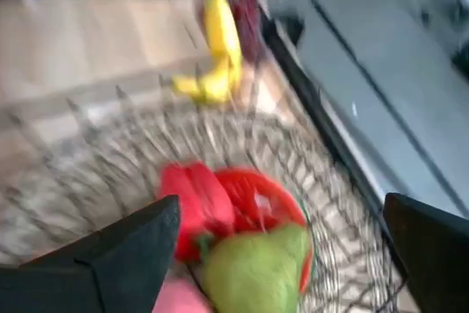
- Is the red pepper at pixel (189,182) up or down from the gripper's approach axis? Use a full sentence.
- In the gripper's frame, pointing straight at the red pepper at pixel (189,182) requires the gripper to move down.
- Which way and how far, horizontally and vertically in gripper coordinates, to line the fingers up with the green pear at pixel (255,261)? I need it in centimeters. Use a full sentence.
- In the gripper's own frame, pointing the fingers straight at the green pear at pixel (255,261) calls for a shift of 1.4 cm left and 8.4 cm down.
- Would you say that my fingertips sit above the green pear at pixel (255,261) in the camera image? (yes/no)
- Yes.
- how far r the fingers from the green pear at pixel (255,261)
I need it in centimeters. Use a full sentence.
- The separation between the fingertips and the green pear at pixel (255,261) measures 10.7 cm.
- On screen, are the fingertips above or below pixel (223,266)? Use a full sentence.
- In the image, the fingertips are above pixel (223,266).
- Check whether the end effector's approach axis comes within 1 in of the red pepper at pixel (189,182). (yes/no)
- No
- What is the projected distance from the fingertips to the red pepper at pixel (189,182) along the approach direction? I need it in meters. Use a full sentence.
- Depth-wise, along the approach, the red pepper at pixel (189,182) lies in front of the fingers by 0.111 m.
